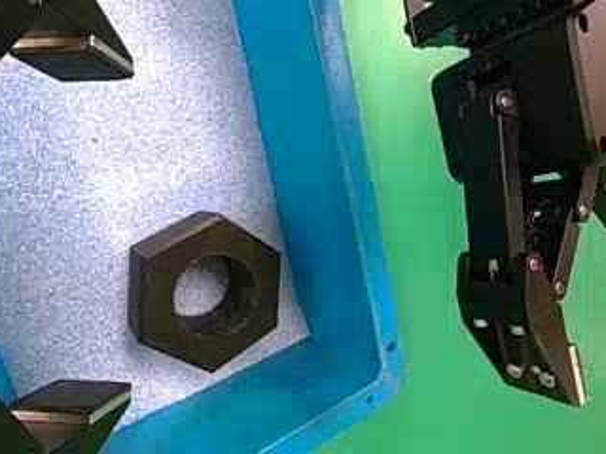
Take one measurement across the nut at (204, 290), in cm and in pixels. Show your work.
Actual span ≈ 9.6 cm
Endpoints: (204, 212), (204, 369)
Span in the image = 369 - 212 = 157 px
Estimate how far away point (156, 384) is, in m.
0.275
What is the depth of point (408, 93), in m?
0.392
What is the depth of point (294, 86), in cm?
26.0
